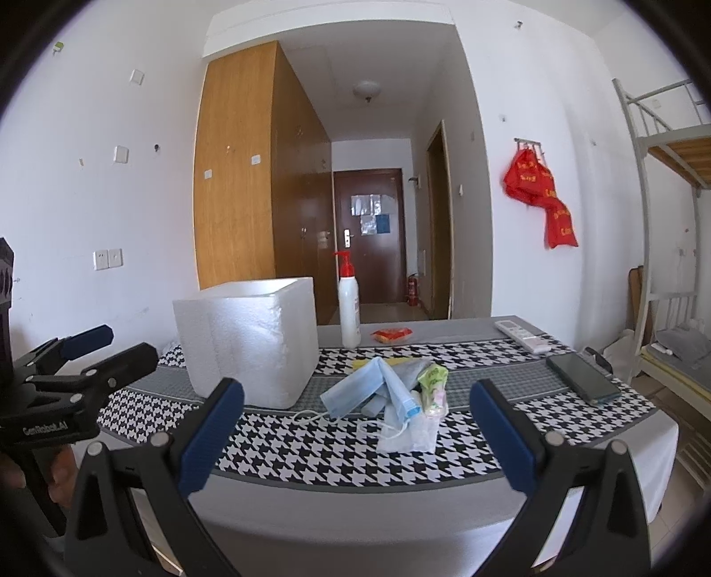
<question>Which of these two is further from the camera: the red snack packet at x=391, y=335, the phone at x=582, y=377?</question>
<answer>red snack packet</answer>
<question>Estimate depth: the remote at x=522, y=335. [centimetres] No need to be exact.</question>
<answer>50</answer>
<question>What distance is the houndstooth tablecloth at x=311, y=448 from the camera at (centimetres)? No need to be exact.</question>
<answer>27</answer>
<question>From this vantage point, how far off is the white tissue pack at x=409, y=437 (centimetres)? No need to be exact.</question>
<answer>26</answer>
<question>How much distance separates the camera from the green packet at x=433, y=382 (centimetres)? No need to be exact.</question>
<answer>32</answer>
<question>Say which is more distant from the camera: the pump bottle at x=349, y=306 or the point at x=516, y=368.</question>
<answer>pump bottle at x=349, y=306</answer>
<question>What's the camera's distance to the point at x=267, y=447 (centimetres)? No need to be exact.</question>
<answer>27</answer>
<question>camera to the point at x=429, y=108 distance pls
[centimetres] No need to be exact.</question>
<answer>225</answer>
